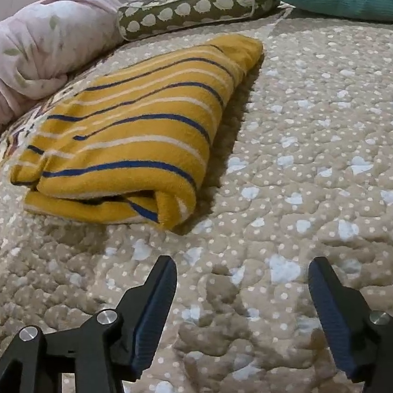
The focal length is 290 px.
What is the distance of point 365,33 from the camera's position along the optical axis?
0.346 meters

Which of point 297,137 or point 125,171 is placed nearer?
point 125,171

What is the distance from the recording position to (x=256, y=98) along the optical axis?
0.281 metres

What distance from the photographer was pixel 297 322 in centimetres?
13.0

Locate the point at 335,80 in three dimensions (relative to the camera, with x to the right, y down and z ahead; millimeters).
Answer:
(153, -132, 273)

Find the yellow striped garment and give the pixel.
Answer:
[136,133]

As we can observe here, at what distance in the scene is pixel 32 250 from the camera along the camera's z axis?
0.229 m

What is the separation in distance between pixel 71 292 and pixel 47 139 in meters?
0.165

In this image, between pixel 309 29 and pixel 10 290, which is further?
pixel 309 29

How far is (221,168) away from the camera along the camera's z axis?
0.222 meters

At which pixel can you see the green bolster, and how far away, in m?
(196, 6), 0.541 m

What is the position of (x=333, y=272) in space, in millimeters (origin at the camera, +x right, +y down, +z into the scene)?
(51, 30, 97)

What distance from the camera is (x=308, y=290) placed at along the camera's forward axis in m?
0.138

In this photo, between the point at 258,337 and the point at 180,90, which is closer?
the point at 258,337

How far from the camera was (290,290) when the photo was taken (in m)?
0.142

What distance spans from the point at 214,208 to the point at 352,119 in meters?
0.149

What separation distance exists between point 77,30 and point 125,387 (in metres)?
0.748

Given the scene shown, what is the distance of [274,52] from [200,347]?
1.269ft

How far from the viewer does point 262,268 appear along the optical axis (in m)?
0.155
